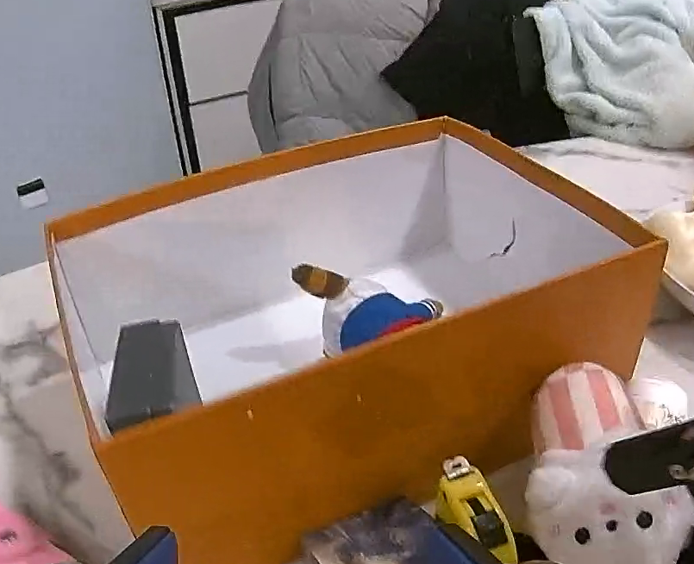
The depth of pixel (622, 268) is 0.300 meters.
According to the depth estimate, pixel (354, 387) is 0.252 meters from the camera.
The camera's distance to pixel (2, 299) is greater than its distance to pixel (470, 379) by 0.235 meters.
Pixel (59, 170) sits 1.777 meters from the camera.
